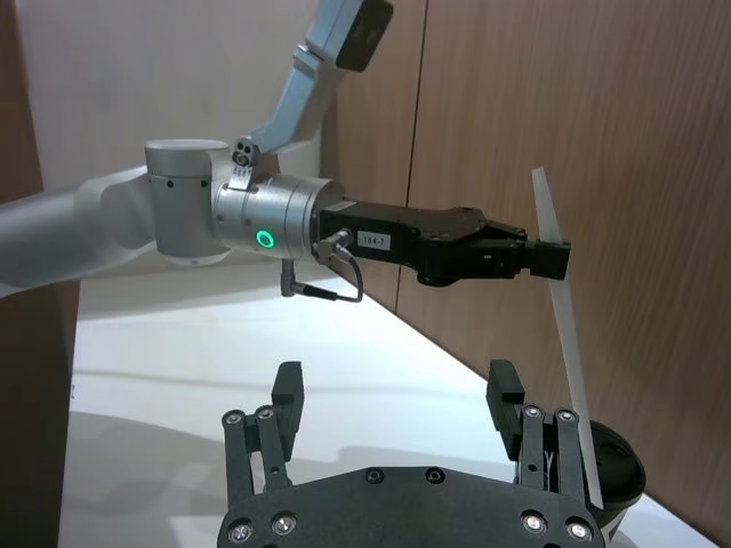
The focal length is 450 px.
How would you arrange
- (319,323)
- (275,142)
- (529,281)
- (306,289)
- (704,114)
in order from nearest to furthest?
(275,142) → (306,289) → (704,114) → (529,281) → (319,323)

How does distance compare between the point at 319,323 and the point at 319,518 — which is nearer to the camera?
the point at 319,518

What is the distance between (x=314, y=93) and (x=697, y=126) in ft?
1.102

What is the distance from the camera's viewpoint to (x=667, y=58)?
0.394 meters

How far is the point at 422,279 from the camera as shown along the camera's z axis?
0.787 feet

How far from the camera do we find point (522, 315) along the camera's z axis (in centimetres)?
57.4

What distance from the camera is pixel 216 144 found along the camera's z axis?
1.083 ft

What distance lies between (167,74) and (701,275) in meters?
0.892

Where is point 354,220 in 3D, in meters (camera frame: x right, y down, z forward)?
(-0.008, -0.032, 0.267)

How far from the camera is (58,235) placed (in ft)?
1.051

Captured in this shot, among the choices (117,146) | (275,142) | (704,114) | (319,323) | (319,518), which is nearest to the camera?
(319,518)

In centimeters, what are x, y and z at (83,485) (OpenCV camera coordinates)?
(-27.5, 20.6, 43.1)

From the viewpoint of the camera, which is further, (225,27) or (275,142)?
(225,27)

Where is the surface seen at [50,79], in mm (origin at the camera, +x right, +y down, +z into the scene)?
(-544, -335, 763)

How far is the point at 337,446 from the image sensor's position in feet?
1.627

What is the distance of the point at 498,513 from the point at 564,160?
1.548 feet

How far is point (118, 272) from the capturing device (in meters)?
0.927

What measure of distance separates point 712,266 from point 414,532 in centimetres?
41.0

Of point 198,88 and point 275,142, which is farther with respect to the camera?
point 198,88

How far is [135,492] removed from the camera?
1.396ft

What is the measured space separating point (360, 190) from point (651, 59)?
0.565 meters

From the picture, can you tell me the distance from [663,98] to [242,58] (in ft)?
2.495

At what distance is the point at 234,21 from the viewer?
2.810 ft
